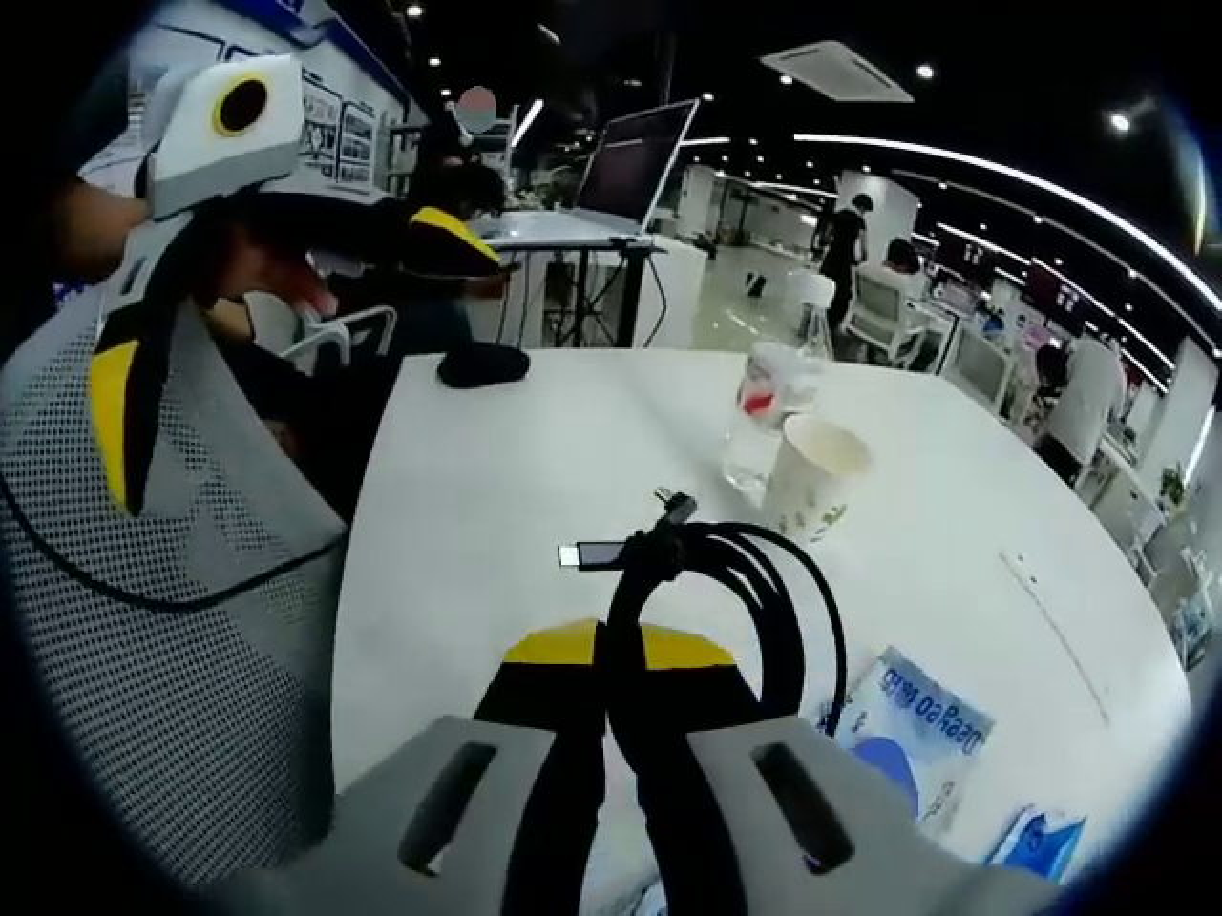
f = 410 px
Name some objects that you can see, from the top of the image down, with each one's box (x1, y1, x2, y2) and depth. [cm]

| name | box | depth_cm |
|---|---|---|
| laptop | [472, 99, 699, 248] | 55.3 |
| white chair | [840, 267, 926, 368] | 226.8 |
| white chair | [787, 269, 836, 359] | 23.8 |
| clear plastic bottle | [722, 342, 817, 502] | 26.2 |
| paper cup | [762, 414, 871, 542] | 24.0 |

